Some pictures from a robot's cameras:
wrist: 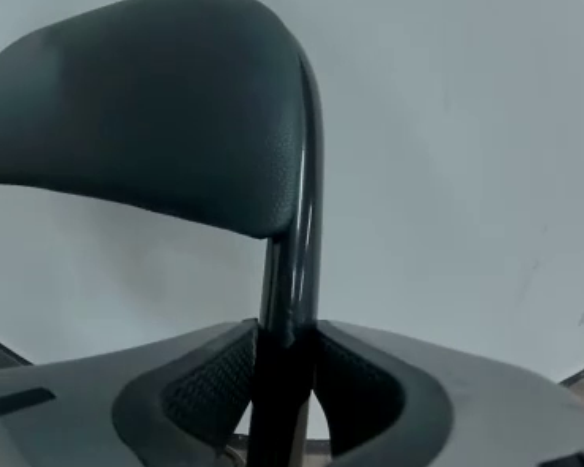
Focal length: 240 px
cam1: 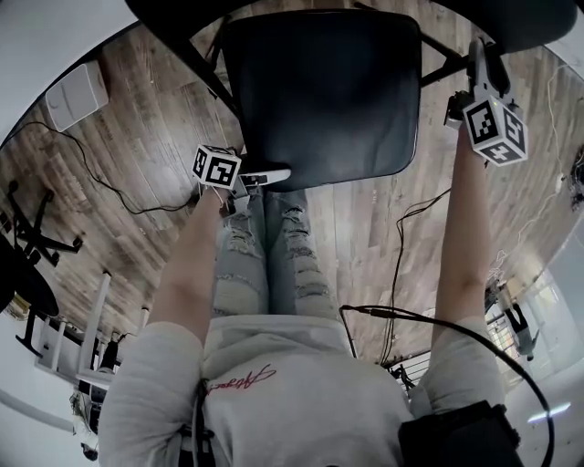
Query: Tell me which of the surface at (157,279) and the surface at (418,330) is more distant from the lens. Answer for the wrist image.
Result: surface at (418,330)
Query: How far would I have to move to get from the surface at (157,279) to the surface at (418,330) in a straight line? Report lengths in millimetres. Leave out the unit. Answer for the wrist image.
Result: 424
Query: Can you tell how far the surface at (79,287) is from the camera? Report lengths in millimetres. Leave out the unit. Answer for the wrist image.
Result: 323
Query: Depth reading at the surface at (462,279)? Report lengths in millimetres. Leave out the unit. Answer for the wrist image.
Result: 355
